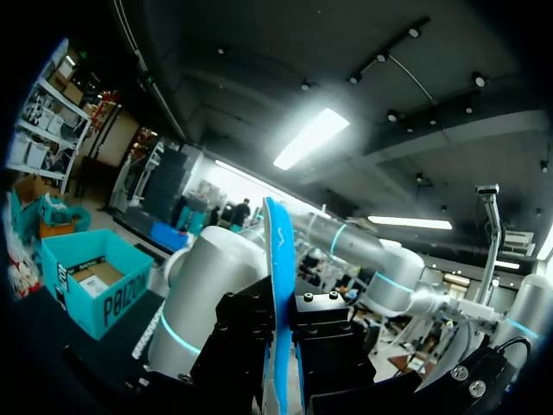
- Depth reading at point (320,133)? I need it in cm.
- around 188cm
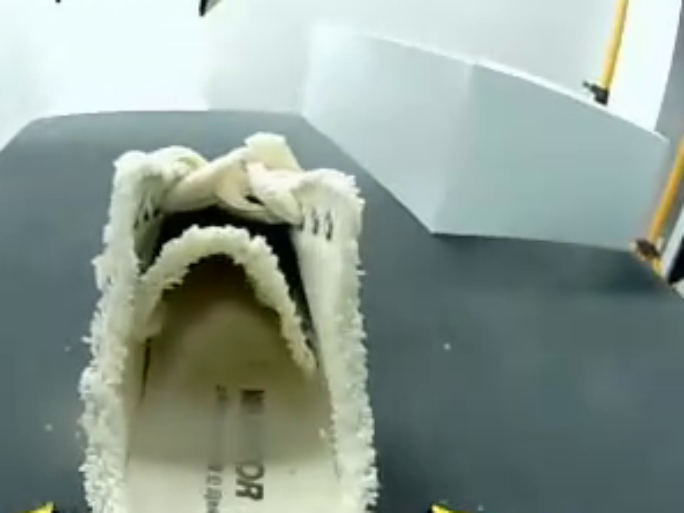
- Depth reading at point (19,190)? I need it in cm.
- around 35cm
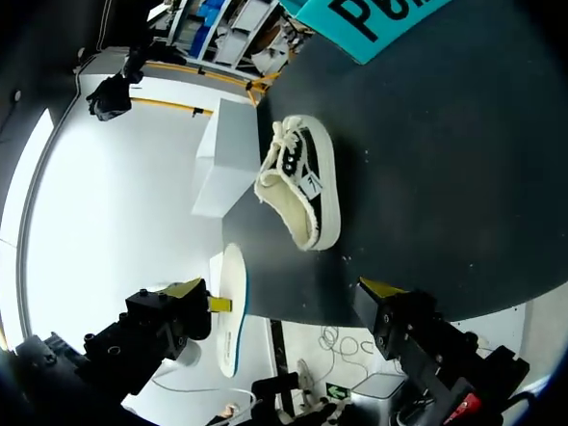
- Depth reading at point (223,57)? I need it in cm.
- around 170cm
